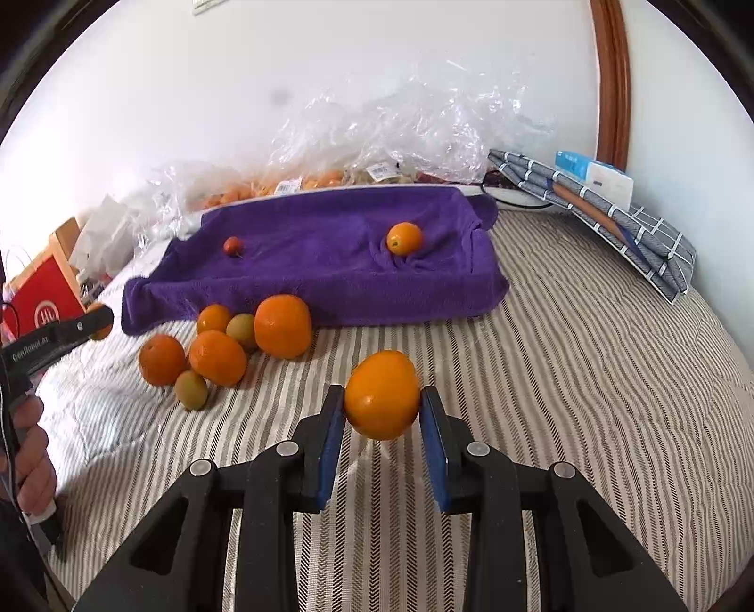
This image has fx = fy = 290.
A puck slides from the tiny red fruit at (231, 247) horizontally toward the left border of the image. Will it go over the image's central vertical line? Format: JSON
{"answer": "no"}
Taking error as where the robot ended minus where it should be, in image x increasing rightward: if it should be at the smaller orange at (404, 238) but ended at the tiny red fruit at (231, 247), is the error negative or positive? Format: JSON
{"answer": "negative"}
